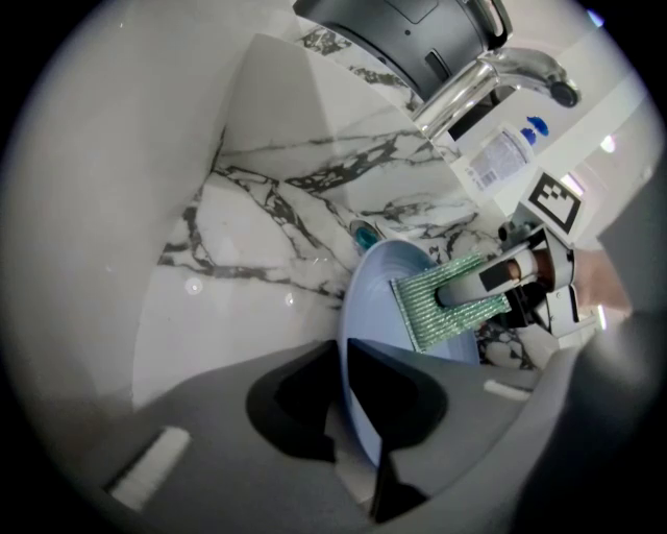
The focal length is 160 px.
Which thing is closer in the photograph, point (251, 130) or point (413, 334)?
point (251, 130)

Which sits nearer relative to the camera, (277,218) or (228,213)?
(228,213)

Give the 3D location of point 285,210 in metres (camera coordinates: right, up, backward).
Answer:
(-0.052, 0.055, -0.148)

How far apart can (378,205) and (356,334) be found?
0.172 metres

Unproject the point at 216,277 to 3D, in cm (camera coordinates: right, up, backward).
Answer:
(-7.9, -0.9, -8.7)

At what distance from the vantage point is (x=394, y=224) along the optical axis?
24.8 cm

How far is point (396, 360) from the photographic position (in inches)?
2.62

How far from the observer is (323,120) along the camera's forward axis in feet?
0.367

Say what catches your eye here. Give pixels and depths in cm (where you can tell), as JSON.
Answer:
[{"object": "scrubber", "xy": [428, 314], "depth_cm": 15.5}, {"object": "faucet", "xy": [490, 83]}]

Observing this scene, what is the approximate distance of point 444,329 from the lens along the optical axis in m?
0.146

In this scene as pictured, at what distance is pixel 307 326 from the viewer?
4.24 inches

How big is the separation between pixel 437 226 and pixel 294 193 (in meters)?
0.252

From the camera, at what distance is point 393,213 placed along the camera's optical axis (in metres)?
0.225

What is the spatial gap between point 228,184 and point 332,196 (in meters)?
0.121

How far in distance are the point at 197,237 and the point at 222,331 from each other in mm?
68

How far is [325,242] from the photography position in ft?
0.516

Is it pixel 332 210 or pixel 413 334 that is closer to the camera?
pixel 413 334

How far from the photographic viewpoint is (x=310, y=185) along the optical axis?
0.174m
